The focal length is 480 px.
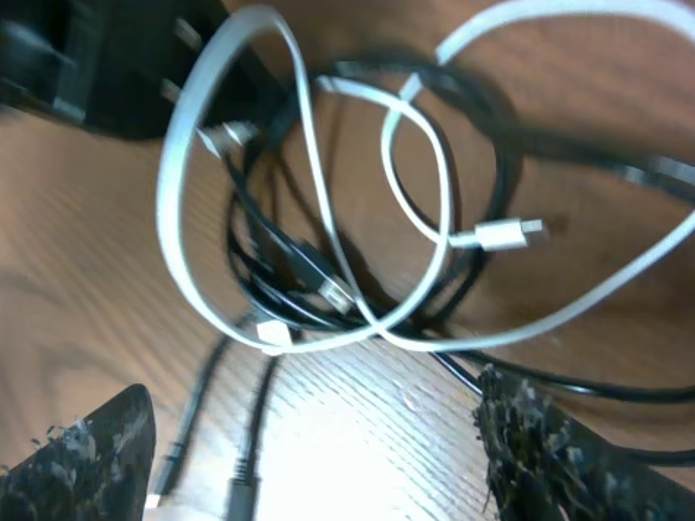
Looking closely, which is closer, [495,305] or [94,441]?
[94,441]

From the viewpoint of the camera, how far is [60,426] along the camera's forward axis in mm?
256

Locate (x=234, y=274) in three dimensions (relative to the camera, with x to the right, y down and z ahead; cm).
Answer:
(-5.6, 0.7, 23.1)

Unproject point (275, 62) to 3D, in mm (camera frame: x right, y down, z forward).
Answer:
(-37, -102, 241)

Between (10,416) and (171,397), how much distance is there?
123 mm

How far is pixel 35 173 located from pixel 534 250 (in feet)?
0.979

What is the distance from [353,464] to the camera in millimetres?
201

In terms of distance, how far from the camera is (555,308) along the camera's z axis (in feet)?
0.608

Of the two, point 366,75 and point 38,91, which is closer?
point 38,91

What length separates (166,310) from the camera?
0.798ft

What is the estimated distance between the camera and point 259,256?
22.8 cm

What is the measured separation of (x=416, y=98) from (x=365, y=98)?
2.4 centimetres

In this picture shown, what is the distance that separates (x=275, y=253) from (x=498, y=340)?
10.5cm

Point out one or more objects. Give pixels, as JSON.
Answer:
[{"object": "white cable", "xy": [278, 186]}]

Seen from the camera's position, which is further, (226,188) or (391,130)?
(226,188)

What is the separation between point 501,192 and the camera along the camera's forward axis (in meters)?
0.197

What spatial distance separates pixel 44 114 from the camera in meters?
0.143

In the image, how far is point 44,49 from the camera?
0.127 metres
